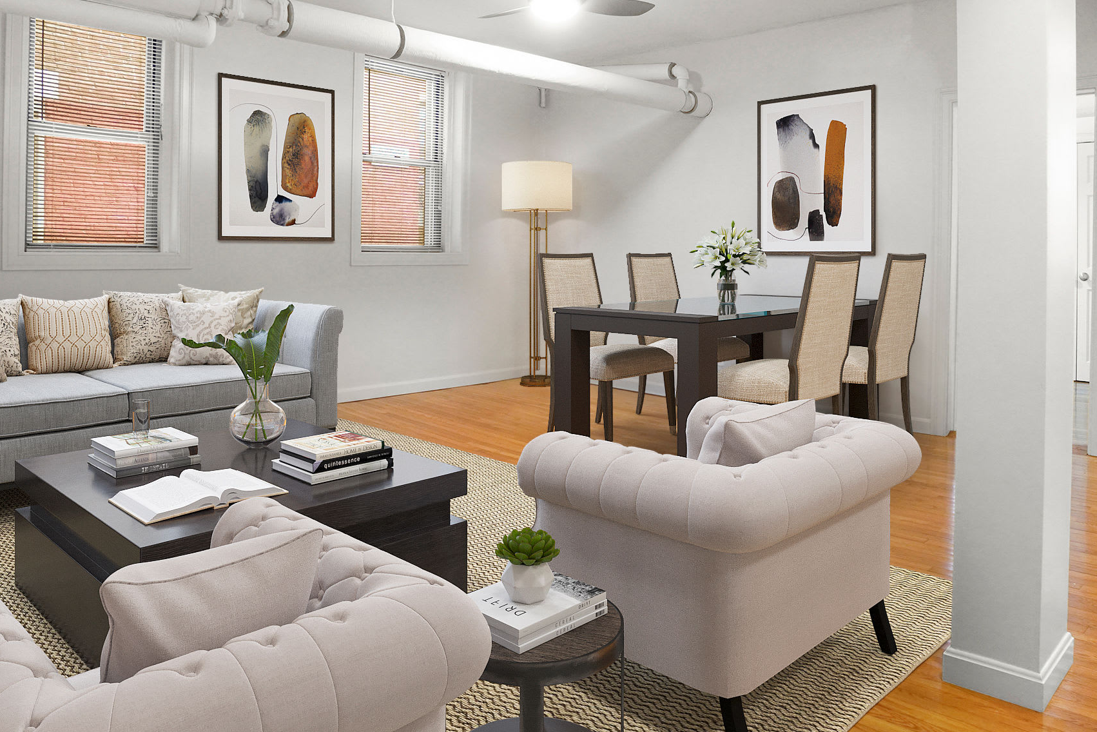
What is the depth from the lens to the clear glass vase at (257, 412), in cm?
299.8
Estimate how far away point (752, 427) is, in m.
2.070
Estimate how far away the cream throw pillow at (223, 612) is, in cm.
110.8
